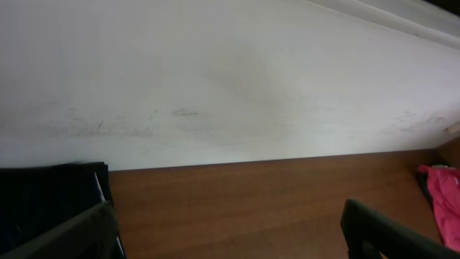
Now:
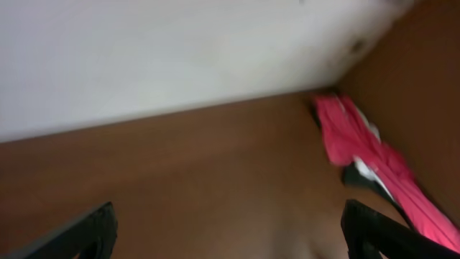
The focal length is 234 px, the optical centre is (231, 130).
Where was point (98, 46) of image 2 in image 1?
[274, 102]
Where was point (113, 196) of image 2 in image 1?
[239, 244]
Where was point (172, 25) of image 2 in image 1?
[341, 89]
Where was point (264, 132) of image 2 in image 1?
[372, 194]
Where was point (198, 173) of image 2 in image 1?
[313, 233]
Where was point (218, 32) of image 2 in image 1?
[373, 96]
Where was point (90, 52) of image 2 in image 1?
[264, 106]
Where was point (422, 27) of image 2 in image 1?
out of view
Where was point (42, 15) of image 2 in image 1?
[253, 76]
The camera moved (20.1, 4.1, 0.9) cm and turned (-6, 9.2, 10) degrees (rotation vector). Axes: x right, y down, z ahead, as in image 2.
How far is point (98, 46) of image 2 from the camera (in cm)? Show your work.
In image 1: (274, 102)
Lens distortion: small
Corrected for the turn = (274, 102) rotated by (6, -9.2, -10) degrees = (229, 74)
Disparity in x = 229 − 98 = 131 px
Pixels from centre = 229 − 231 = -2 px
Depth = (focal length × move right − pixels from centre × move ahead) / disparity = (234 × 20.1 − (-2) × 0.9) / 131 = (4703.4 − (-1.8)) / 131 = 4705.2 / 131 = 35.9 cm
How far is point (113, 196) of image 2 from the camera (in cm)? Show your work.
In image 1: (239, 244)
Lens distortion: small
Corrected for the turn = (239, 244) rotated by (6, -9.2, -10) degrees = (219, 215)
Disparity in x = 219 − 113 = 106 px
Pixels from centre = 219 − 231 = -12 px
Depth = (focal length × move right − pixels from centre × move ahead) / disparity = (234 × 20.1 − (-12) × 0.9) / 106 = (4703.4 − (-10.8)) / 106 = 4714.2 / 106 = 44.5 cm
